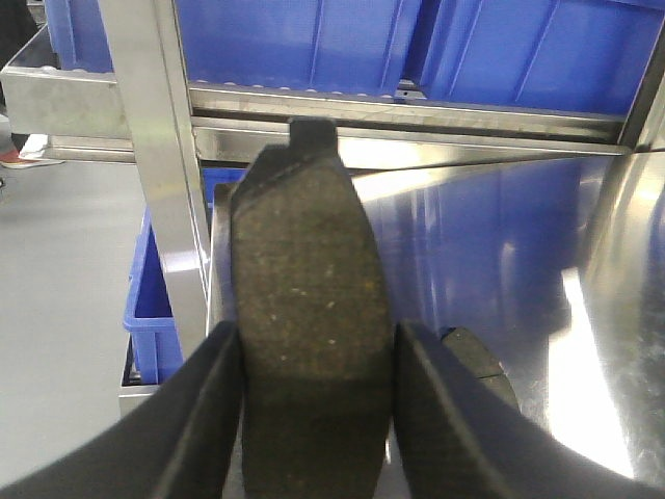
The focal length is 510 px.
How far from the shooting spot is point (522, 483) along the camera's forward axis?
0.204 feet

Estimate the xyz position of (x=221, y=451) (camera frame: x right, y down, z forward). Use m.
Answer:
(-0.018, 0.041, 0.094)

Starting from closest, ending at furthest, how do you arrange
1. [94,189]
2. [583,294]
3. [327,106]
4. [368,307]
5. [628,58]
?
[368,307] < [583,294] < [327,106] < [628,58] < [94,189]

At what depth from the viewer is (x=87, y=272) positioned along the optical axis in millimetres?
1633

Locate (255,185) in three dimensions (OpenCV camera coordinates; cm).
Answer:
(-1.4, -0.9, 11.2)

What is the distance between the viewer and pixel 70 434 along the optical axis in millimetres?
1203

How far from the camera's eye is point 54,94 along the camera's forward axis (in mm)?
550

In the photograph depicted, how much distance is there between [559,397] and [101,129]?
52.0 cm

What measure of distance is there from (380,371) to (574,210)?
522 millimetres

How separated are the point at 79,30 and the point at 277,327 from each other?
0.620 metres

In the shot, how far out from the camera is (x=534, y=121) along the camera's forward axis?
67.6 cm

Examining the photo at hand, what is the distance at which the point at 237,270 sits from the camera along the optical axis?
0.359ft

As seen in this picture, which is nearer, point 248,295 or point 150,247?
point 248,295

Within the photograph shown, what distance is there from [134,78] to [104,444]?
49.6cm

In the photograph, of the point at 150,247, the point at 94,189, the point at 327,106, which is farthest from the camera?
the point at 94,189

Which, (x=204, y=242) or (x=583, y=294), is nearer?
(x=583, y=294)

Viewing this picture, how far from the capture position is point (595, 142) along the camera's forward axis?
0.701 meters

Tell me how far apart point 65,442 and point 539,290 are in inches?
45.53

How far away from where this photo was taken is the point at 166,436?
73mm

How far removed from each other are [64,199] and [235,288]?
209.9 cm

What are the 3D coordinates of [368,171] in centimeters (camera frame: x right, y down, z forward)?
(6.0, -6.9, 62.9)

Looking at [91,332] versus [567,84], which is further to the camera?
[91,332]

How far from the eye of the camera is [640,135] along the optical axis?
667mm
